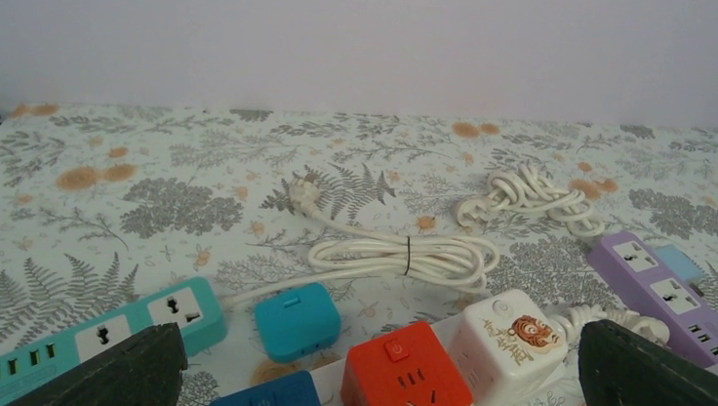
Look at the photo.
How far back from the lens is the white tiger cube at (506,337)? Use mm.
277 mm
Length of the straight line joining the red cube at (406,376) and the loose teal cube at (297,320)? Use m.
0.128 m
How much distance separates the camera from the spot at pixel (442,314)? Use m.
0.388 m
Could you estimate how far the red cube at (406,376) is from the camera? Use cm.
25.3 cm
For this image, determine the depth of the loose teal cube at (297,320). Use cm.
35.3 cm
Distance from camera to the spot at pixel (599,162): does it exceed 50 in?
no
